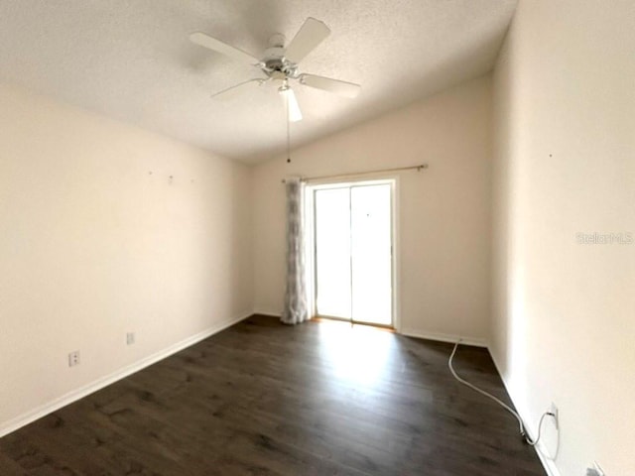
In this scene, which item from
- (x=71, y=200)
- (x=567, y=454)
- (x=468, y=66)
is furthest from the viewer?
(x=468, y=66)

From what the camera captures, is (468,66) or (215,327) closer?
(468,66)

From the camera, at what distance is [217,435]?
184 centimetres

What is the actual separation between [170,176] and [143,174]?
31 cm

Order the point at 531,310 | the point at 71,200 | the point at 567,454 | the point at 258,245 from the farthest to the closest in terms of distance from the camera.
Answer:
the point at 258,245 → the point at 71,200 → the point at 531,310 → the point at 567,454

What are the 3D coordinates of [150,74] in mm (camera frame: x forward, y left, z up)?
(2047, 1262, 1232)

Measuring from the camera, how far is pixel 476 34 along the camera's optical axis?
2234 mm

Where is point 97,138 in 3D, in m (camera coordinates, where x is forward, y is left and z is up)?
(2.44, 1.97, 0.90)

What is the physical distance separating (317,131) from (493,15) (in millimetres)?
2069

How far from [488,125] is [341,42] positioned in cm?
200

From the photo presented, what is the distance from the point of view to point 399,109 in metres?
3.44

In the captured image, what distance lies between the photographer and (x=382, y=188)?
3730 mm

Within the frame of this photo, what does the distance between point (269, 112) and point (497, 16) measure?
2080 millimetres

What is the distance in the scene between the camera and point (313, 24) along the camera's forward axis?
1.39 m

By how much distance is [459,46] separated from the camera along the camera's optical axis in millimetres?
2357

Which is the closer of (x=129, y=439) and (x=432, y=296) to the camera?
(x=129, y=439)

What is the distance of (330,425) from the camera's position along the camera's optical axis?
191 cm

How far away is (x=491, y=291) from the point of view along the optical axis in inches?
118

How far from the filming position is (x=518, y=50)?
6.72 feet

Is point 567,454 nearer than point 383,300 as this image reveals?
Yes

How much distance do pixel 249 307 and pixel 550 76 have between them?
4292 millimetres

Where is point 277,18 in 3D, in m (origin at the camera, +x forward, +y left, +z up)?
(1.72, 0.25, 1.39)

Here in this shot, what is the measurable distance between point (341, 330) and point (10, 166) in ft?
11.7
